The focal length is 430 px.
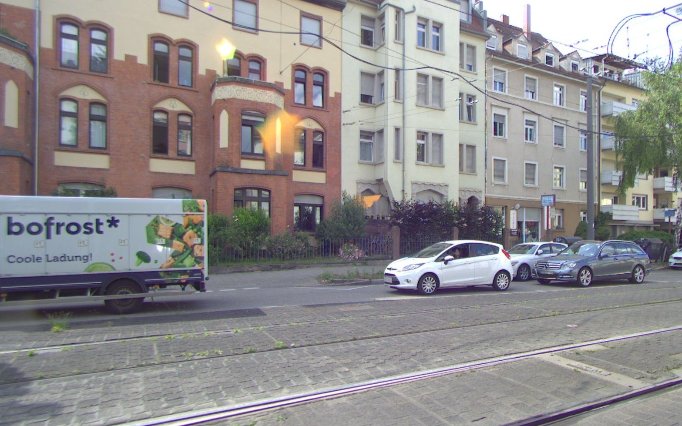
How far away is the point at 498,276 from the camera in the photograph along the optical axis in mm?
12138

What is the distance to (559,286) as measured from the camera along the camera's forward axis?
11165 mm

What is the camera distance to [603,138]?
35305mm

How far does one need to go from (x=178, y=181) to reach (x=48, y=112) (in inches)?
229

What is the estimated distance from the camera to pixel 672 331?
6081 mm

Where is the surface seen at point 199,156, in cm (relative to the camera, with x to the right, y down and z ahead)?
(-710, -273, 2233)

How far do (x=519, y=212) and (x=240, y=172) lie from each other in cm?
2151

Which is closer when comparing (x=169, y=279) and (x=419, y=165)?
(x=169, y=279)

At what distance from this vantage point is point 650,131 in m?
23.1

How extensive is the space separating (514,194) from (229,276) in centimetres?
2348

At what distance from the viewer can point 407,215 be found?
67.0 ft

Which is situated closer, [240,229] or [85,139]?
[240,229]

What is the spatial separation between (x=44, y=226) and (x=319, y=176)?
57.0ft

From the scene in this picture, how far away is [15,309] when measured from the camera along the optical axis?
9.76 meters

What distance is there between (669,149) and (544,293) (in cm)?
2535

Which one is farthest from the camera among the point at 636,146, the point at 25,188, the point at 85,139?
the point at 636,146

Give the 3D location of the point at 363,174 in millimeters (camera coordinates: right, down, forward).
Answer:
(1370, -2244, 26044)

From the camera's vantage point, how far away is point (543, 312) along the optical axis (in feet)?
25.6

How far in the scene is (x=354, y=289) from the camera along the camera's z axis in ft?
40.1

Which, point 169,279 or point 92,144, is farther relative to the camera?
point 92,144

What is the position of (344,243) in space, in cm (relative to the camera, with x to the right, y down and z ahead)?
(18, 141, 2060)

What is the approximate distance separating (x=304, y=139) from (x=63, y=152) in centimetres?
1131

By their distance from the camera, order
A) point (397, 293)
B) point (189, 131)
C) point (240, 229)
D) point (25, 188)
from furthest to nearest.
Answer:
1. point (189, 131)
2. point (25, 188)
3. point (240, 229)
4. point (397, 293)
